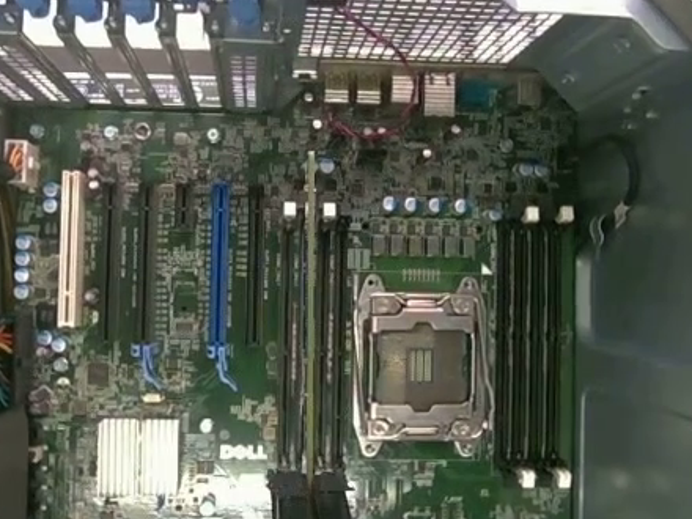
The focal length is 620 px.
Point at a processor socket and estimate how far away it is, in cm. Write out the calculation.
Pixel: (422, 368)
Opposite edges: (423, 294), (423, 441)
Apparent size = 441 − 294 = 147 px
True size ≈ 8.3 cm
Depth = focal length × true size / apparent size = 620 × 8.3 / 147 = 35.0 cm
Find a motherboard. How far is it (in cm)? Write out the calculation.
Pixel: (382, 246)
Opposite edges: (37, 346), (571, 323)
Apparent size = √((571 − 37)² + (346 − 323)²) = 534 px
True size ≈ 30.5 cm
Depth = focal length × true size / apparent size = 620 × 30.5 / 534 = 35.4 cm
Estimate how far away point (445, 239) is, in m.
0.35
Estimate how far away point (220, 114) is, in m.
0.36
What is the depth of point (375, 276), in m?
0.36
